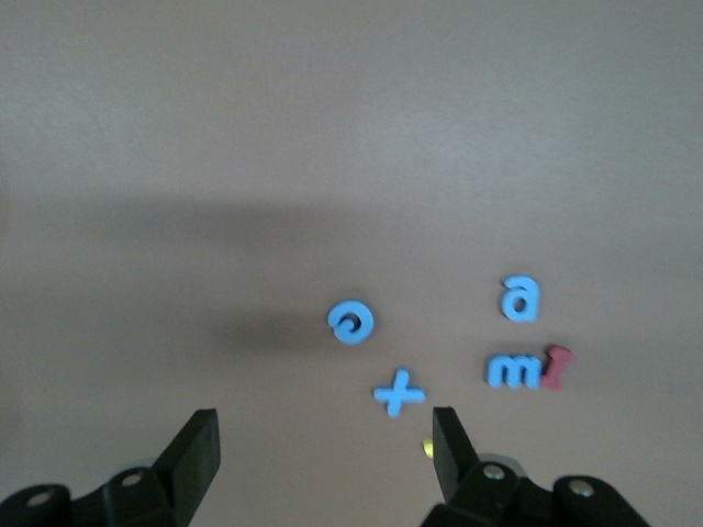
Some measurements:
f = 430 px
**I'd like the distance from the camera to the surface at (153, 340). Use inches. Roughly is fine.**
13 in

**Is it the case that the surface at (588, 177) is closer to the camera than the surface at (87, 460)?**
yep

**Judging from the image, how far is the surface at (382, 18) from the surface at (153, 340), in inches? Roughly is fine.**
11 in

